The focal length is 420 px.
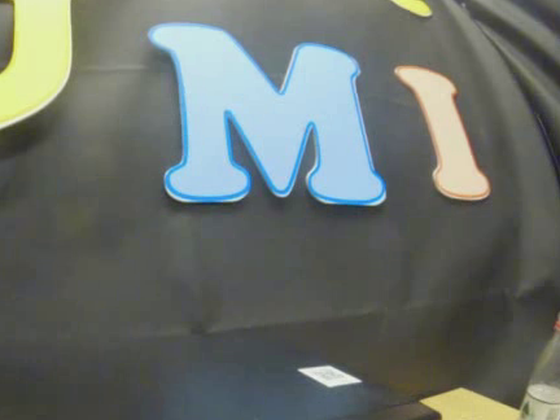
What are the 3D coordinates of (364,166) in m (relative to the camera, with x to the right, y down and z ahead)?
(0.146, -0.084, 0.682)

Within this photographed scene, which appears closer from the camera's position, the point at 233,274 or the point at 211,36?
the point at 233,274

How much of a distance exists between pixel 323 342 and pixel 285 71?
46.6cm

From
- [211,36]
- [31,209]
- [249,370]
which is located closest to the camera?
[249,370]

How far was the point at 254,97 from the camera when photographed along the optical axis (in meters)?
0.61

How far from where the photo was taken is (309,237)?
0.60 metres

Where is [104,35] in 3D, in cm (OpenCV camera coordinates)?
(-21.1, -29.6, 52.0)

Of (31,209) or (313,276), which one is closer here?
(31,209)

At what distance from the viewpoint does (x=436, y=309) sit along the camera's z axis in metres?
0.71

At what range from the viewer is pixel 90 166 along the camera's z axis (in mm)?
465

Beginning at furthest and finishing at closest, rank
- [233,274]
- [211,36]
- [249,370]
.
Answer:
[211,36] > [233,274] > [249,370]

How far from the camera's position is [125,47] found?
1.741 feet

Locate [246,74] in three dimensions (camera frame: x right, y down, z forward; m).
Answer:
(-0.030, -0.233, 0.616)

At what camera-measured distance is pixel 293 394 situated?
0.777ft

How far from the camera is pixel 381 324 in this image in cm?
63.7

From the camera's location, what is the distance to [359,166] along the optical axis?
2.219 ft

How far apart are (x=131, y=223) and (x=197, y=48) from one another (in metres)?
0.33

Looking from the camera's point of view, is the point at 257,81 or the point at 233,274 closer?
the point at 233,274

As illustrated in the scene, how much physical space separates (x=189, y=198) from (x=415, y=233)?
40.7 centimetres

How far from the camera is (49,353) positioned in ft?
0.94

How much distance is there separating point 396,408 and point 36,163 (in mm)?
462

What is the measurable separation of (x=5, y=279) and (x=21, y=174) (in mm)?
147

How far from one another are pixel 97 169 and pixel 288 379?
0.36 m
